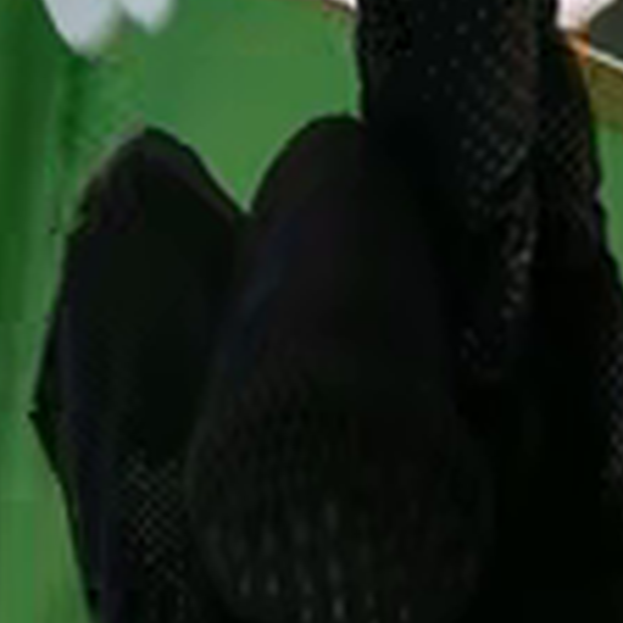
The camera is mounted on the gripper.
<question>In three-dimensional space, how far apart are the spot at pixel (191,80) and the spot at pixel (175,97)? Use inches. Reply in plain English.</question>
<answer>The distance from the spot at pixel (191,80) to the spot at pixel (175,97) is 1.5 in.</answer>
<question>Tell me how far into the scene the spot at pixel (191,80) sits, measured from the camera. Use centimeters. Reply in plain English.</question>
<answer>The spot at pixel (191,80) lies at roughly 127.2 cm from the camera.</answer>
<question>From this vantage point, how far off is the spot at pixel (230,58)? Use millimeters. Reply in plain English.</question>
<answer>The distance from the camera to the spot at pixel (230,58) is 1251 mm.</answer>
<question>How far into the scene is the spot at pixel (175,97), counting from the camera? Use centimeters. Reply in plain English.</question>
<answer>Relative to the camera, the spot at pixel (175,97) sits at a depth of 128.2 cm.</answer>
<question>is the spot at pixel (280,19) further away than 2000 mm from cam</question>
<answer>no</answer>
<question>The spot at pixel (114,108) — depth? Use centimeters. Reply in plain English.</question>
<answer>The depth of the spot at pixel (114,108) is 130.9 cm.</answer>
